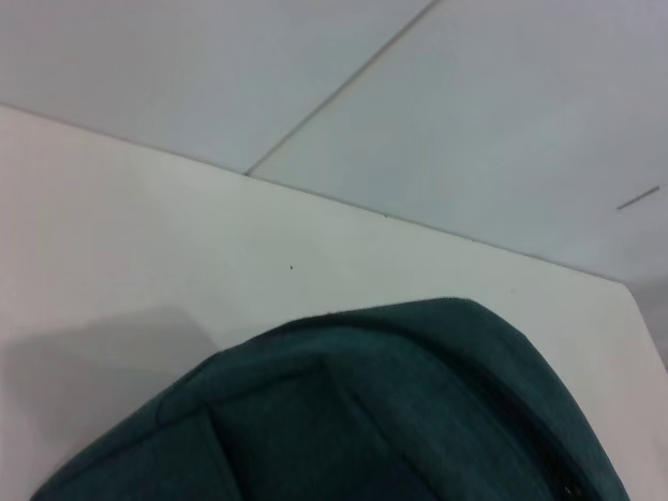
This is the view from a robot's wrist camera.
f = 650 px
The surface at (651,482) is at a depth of 68.2 cm.
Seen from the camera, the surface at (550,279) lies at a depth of 74.0 cm.
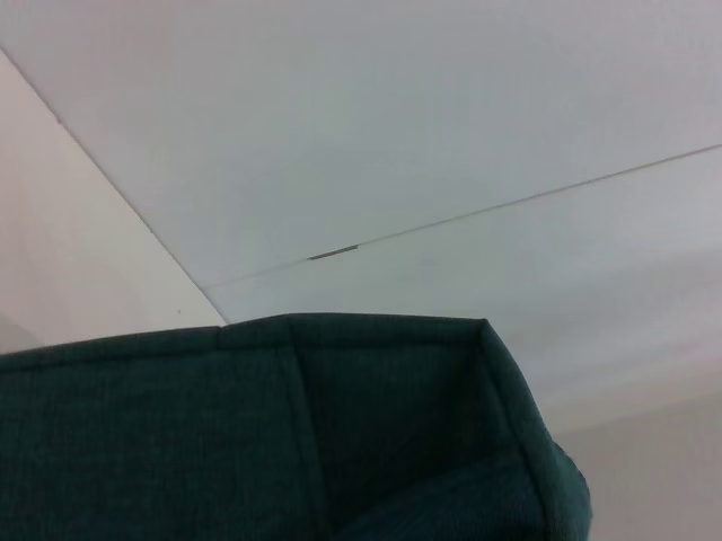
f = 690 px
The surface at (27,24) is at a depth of 34.5 cm.
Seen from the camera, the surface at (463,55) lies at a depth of 42.0 cm.
